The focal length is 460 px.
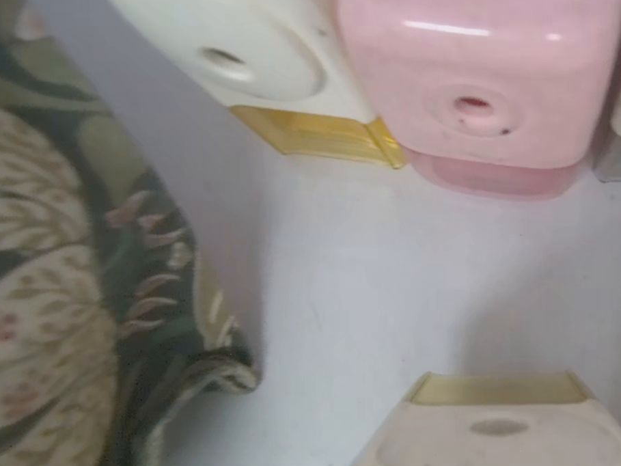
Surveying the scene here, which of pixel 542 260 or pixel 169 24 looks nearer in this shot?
pixel 169 24

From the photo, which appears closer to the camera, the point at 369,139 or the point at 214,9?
the point at 214,9

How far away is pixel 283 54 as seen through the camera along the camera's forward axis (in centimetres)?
10.4

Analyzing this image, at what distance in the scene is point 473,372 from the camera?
5.47 inches

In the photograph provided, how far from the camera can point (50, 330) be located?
0.356ft

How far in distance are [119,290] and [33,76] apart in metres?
0.043

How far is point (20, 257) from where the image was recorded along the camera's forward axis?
106 mm

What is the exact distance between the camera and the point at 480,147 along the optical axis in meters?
0.107

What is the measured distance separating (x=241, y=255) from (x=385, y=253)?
0.051 meters

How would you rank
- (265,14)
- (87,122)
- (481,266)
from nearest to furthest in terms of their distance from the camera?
(265,14) → (87,122) → (481,266)

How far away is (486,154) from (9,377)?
106 millimetres

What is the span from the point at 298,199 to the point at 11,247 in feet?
0.277

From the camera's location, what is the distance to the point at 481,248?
0.146 meters

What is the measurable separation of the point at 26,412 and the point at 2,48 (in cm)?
6.3

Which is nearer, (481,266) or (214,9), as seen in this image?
(214,9)

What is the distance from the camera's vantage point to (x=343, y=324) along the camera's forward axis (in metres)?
0.157

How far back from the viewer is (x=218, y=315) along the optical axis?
0.149 metres

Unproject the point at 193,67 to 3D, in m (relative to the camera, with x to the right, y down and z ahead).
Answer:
(-0.024, -0.035, 0.122)

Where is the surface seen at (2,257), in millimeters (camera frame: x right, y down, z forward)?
(-52, 5, 104)

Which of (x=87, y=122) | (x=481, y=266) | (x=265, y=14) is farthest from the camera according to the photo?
(x=481, y=266)

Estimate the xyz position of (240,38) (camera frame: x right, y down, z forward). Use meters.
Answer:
(-0.012, -0.036, 0.104)

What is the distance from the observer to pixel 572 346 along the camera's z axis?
0.129 m

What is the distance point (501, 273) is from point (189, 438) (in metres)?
0.115
